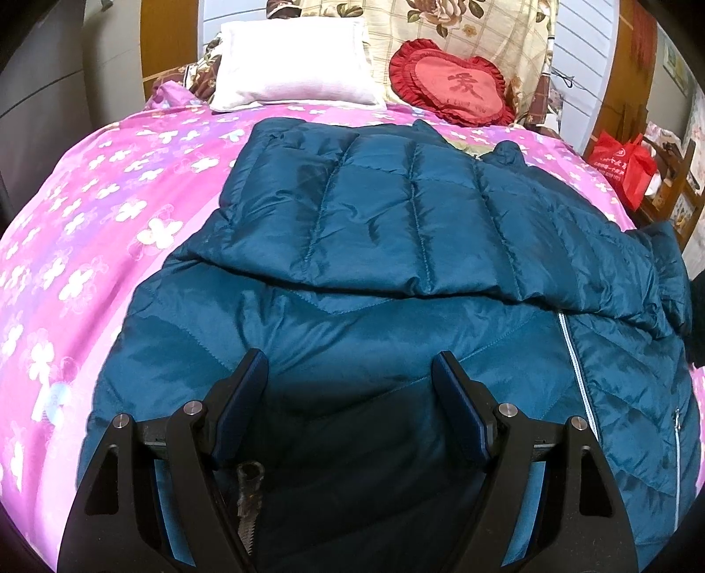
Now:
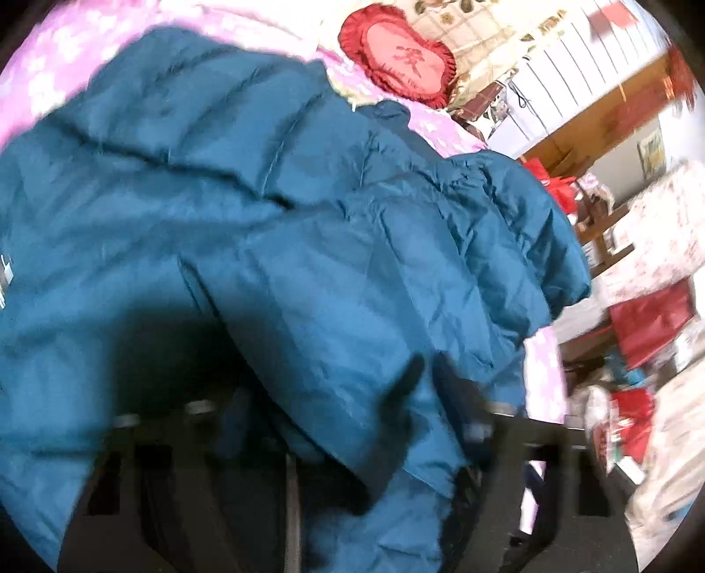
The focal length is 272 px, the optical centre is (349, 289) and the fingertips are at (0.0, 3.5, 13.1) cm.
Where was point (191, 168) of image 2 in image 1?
[450, 295]
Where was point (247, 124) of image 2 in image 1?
[462, 227]
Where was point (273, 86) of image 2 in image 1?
[435, 170]
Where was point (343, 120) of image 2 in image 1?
[511, 187]
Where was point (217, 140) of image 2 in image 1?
[457, 257]
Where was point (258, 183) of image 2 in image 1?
[515, 291]
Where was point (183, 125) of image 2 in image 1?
[410, 247]
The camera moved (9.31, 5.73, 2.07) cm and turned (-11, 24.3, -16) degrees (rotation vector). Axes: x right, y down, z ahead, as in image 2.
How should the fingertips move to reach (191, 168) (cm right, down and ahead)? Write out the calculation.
Match in image 1: (450, 295)
Lens distortion: too large to triangulate
Depth ~ 13.9 cm
Right of the camera ~ -10.0 cm
Down from the camera ~ -7.6 cm
Offset = (right, down, depth) - fingertips = (-10.0, -7.6, 13.9) - (0.0, 3.5, 13.1) = (-10.0, -11.1, 0.8) cm
Would the fingertips close on that exact spot? no
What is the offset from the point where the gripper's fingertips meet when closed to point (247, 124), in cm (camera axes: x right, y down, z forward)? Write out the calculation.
Match in image 1: (462, 227)
Lens distortion: too large to triangulate
Depth ~ 16.6 cm
Right of the camera ~ -7.6 cm
Down from the camera ~ -12.3 cm
Offset = (right, down, depth) - fingertips = (-7.6, -12.3, 16.6) - (0.0, 3.5, 13.1) = (-7.6, -15.8, 3.5) cm
Would the fingertips close on that exact spot? no
